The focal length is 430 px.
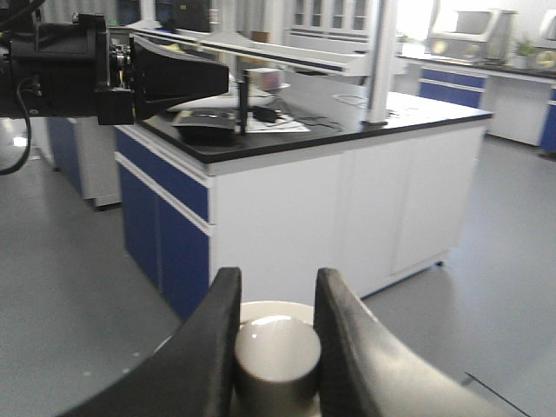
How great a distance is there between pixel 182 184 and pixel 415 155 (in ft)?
3.07

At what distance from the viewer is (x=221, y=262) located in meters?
1.28

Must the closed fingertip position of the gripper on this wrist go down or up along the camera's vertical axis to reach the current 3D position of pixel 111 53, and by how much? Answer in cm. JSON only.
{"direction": "up", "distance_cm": 12.6}

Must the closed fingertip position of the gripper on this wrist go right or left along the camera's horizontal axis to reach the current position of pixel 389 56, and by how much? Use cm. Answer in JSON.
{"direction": "right", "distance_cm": 38.0}

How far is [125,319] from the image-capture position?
1.61 metres

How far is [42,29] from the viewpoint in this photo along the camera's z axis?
0.28m

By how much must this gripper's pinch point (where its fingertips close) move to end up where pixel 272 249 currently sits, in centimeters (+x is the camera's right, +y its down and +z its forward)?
(-2.3, 15.0, 127.4)

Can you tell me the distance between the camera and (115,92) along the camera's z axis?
0.28m

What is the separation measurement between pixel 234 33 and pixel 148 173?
1.05m

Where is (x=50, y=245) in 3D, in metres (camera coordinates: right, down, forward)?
(-1.091, 0.243, 2.060)

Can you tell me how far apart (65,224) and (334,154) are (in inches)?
62.27

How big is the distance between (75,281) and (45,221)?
25.95 inches

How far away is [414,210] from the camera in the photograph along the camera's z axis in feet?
6.11

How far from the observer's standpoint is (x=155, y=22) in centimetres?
292.2

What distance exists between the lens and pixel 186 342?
0.08 meters

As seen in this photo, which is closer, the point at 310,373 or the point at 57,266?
the point at 310,373

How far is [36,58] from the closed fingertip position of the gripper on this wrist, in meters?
0.24

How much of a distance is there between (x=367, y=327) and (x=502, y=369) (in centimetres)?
177.5

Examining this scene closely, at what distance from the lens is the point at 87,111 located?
29.6 cm

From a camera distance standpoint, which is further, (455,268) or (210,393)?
(455,268)

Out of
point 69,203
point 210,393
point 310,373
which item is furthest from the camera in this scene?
point 69,203

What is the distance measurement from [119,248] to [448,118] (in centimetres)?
159.4

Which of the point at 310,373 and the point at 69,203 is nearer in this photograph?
the point at 310,373

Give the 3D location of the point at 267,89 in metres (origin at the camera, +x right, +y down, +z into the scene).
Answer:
(-0.061, -0.520, 2.127)

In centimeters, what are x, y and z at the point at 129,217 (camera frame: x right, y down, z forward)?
(-64.0, 9.8, 183.0)

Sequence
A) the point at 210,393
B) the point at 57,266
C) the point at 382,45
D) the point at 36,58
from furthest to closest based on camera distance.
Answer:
1. the point at 57,266
2. the point at 382,45
3. the point at 36,58
4. the point at 210,393

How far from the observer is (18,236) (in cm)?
211.6
